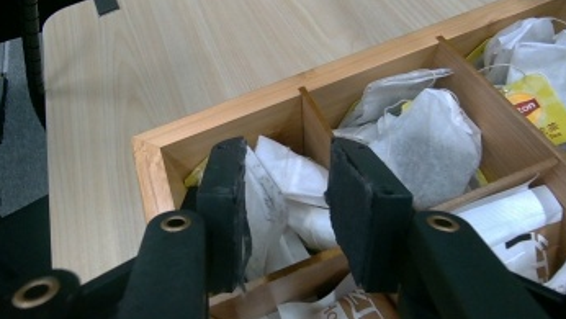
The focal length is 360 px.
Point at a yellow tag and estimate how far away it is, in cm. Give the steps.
Location: (530, 94)
Endpoints: (520, 79), (563, 143)
Size in pixels = √((563 - 520)² + (143 - 79)²) = 77 px
Physical size ≈ 3.1 cm
Distance = focal length × physical size / size in pixels = 360 × 3.1 / 77 = 14.5 cm
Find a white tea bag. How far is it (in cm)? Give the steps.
Location: (532, 30)
Endpoints: (488, 69), (546, 18)
Size in pixels = √((546 - 488)² + (69 - 18)²) = 77 px
Physical size ≈ 3.6 cm
Distance = focal length × physical size / size in pixels = 360 × 3.6 / 77 = 16.8 cm
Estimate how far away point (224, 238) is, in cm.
7.4
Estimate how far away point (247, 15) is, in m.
0.31
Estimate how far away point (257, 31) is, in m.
0.30
